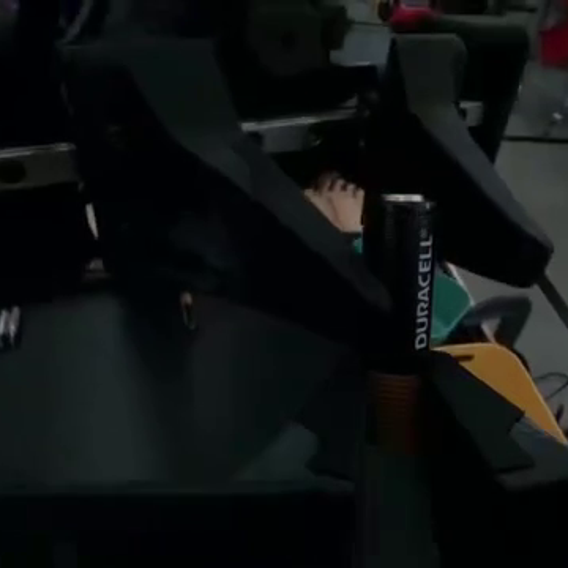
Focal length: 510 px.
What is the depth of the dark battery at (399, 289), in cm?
9.7
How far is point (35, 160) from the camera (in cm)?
11.9
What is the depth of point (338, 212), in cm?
75.2
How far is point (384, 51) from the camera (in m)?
0.15
